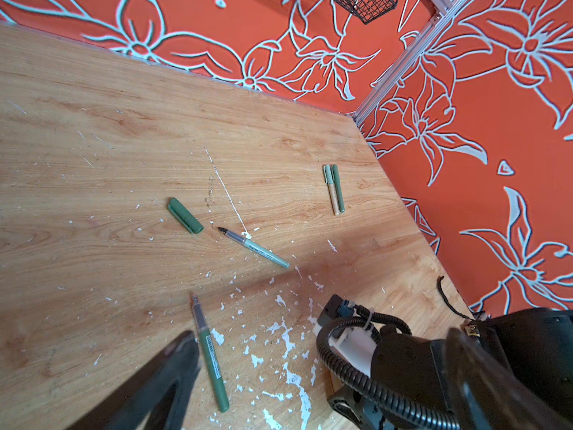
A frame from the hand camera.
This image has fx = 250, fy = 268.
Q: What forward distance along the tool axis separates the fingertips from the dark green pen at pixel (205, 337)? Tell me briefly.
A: 123 mm forward.
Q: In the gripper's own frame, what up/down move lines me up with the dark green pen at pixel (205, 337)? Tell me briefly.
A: The gripper should go 166 mm down.
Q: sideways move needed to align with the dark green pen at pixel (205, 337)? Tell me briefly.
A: Best guess: 125 mm to the left.
